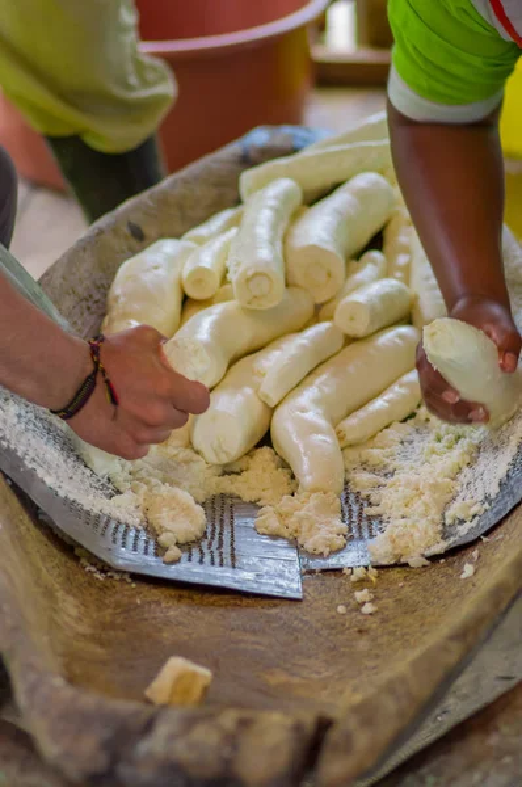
The picture puts the peeled cassava root at (x=337, y=403) at a depth of 44.7 inches.
Of the spot at (x=29, y=386) and the spot at (x=168, y=207), the more distant from the viewpoint is the spot at (x=168, y=207).
In this image, the depth of the beaded bracelet at (x=89, y=384) is roughly 36.3 inches.
The real-world distance between the beaded bracelet at (x=89, y=384) and the spot at (x=344, y=205) is approximately 18.1 inches.
